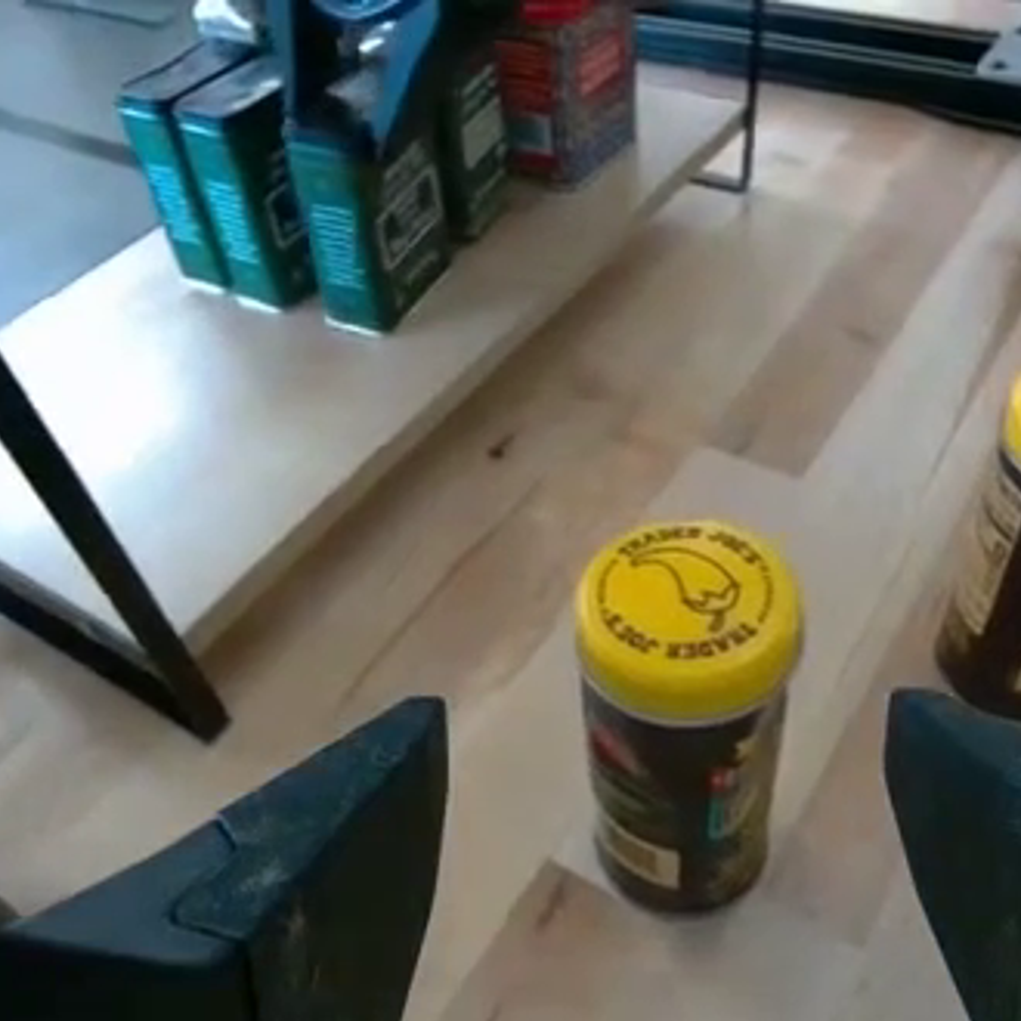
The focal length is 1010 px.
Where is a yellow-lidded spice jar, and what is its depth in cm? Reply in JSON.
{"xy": [691, 614], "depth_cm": 20.5}
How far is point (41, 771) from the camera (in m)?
0.323
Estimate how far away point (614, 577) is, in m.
0.215
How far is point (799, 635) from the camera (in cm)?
20.7
